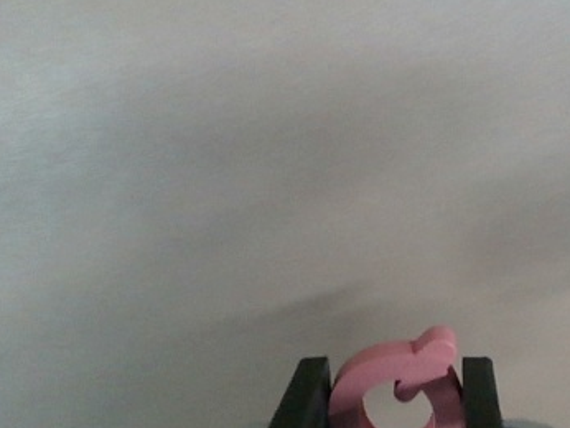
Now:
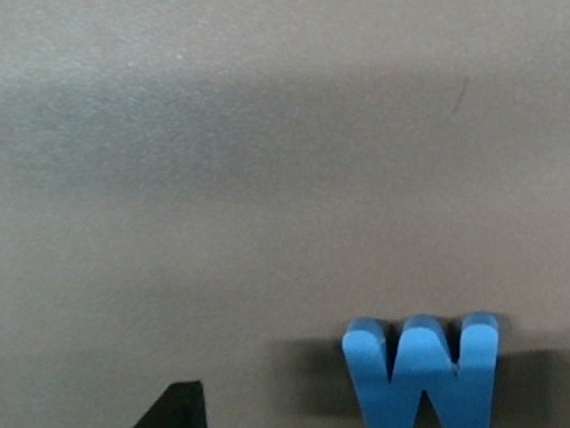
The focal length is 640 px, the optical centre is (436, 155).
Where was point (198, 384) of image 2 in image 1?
on the gripper
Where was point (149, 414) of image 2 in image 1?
on the gripper
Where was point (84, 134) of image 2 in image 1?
out of view
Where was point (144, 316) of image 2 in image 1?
out of view
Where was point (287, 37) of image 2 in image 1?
out of view
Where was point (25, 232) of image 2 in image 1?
out of view
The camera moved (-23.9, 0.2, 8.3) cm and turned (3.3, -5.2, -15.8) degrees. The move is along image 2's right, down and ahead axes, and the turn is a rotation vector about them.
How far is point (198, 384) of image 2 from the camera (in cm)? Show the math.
Match in image 1: it moves with the camera, so can't triangulate
Depth by eye ≈ 14.5 cm
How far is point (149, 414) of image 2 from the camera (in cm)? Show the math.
Match in image 1: it moves with the camera, so can't triangulate
Depth by eye ≈ 13.0 cm
